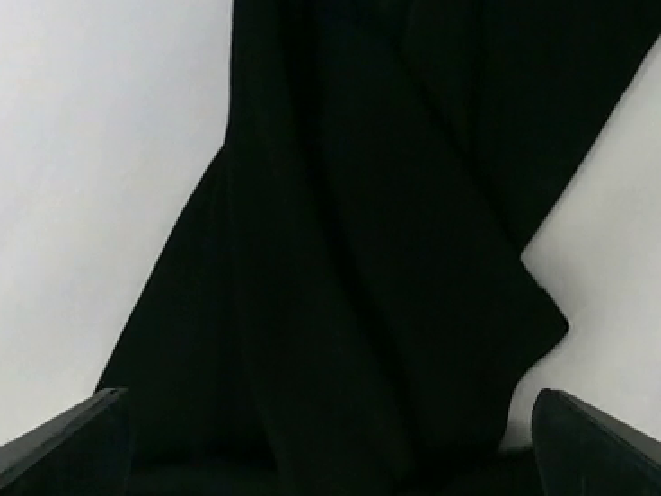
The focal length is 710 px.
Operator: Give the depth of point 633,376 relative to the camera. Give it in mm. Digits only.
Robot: 238
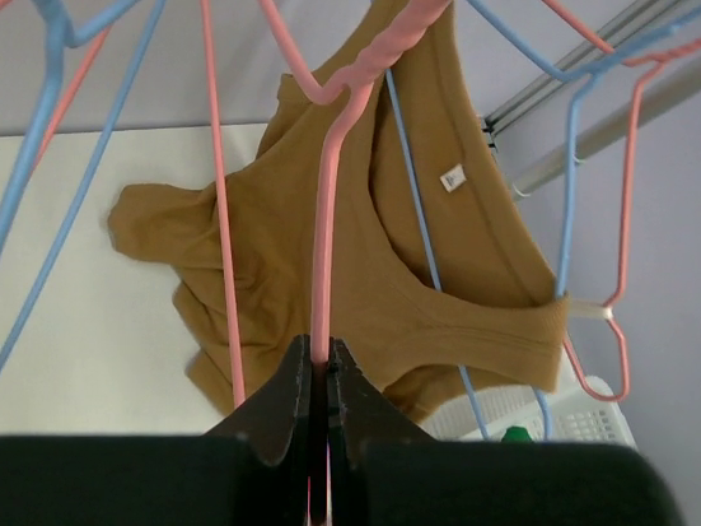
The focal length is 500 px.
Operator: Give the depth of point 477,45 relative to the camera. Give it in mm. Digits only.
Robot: 652
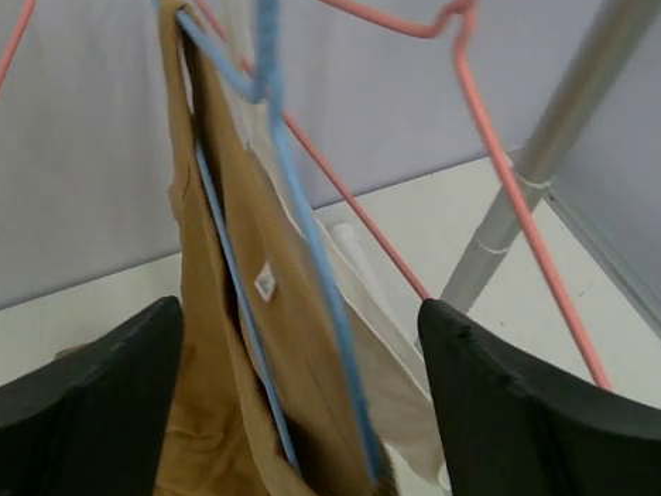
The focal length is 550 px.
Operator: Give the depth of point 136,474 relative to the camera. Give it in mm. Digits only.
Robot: 107
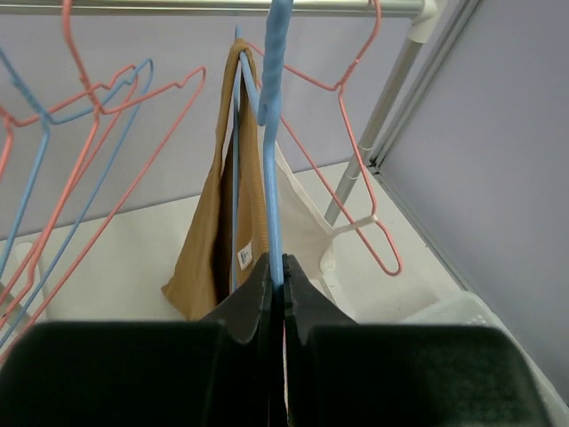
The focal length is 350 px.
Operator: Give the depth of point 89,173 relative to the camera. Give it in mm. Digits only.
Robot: 601
